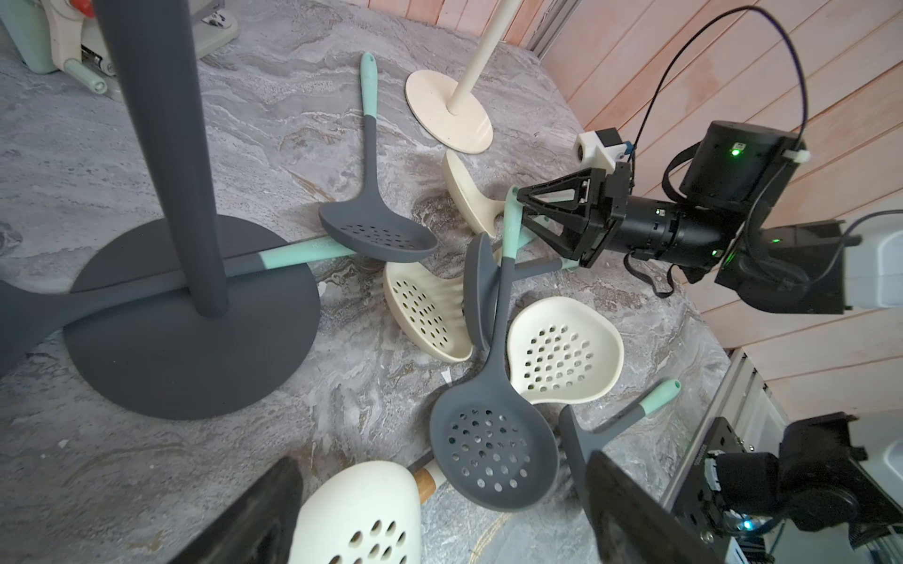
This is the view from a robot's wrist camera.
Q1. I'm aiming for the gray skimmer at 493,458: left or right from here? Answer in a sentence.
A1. I'm going with right.

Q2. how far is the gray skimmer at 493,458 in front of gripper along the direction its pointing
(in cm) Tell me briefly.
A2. 10cm from the fingertips.

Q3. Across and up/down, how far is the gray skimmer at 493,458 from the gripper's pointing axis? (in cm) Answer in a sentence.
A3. Move the gripper 4cm right and 13cm down.

